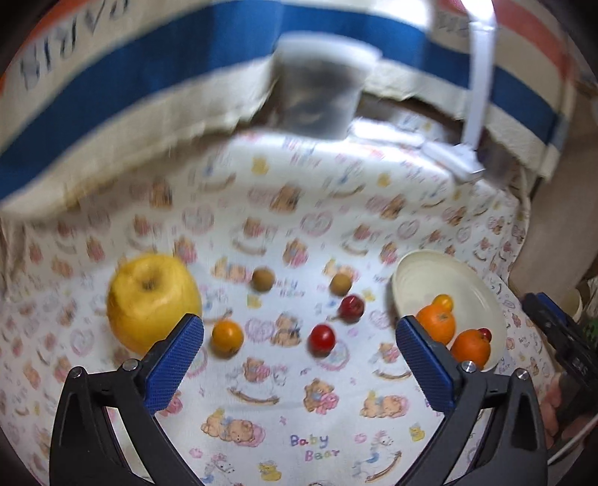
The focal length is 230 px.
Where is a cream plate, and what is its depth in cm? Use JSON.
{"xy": [424, 274], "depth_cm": 29.4}
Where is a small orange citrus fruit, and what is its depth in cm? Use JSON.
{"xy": [434, 319], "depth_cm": 19.3}
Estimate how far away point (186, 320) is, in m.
0.092
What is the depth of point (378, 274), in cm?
29.2
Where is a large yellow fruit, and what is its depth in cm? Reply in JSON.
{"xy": [152, 291], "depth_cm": 14.4}
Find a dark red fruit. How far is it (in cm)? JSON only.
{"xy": [351, 309], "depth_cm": 22.4}
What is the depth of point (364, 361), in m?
0.199
